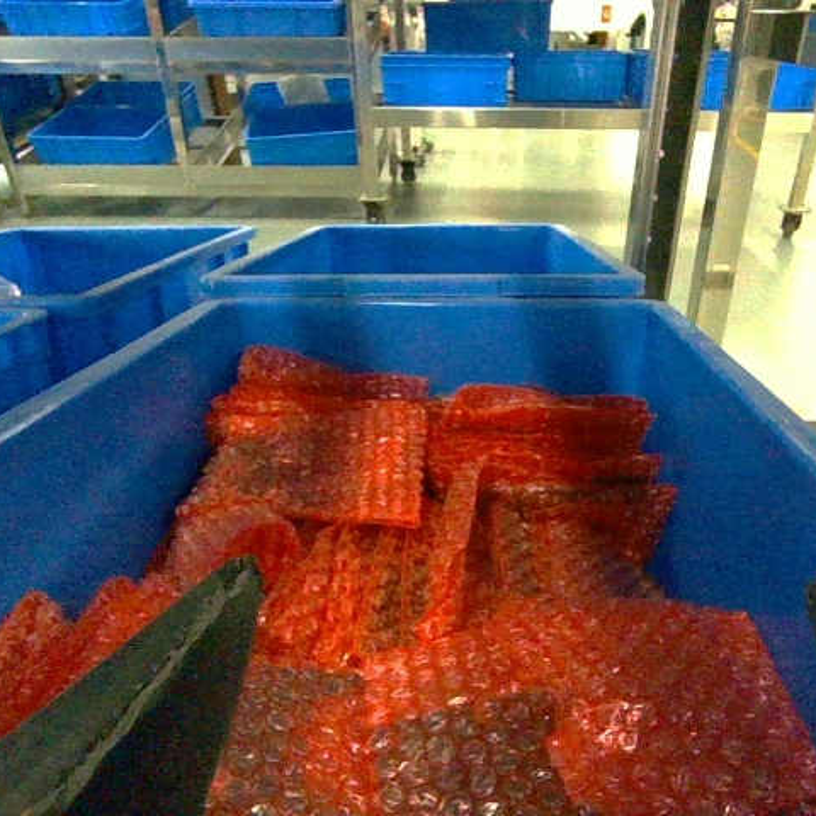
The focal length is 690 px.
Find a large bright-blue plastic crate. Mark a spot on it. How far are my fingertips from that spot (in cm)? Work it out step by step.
Where the fingertips would meet: pixel (527, 578), depth ~ 10.1 cm
Large bright-blue plastic crate: pixel (453, 259), depth ~ 95.8 cm
Forward = object depth - fingertip depth = 95.8 - 10.1 = 85.7 cm
Right of the fingertips ~ -2.9 cm
Down from the fingertips ~ -25.4 cm
Total distance = sqrt(forward**2 + right**2 + down**2) = sqrt(85.7**2 + (-2.9)**2 + (-25.4)**2) = 89.4 cm
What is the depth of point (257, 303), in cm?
51.1
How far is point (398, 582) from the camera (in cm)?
33.3
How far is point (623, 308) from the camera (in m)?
0.517
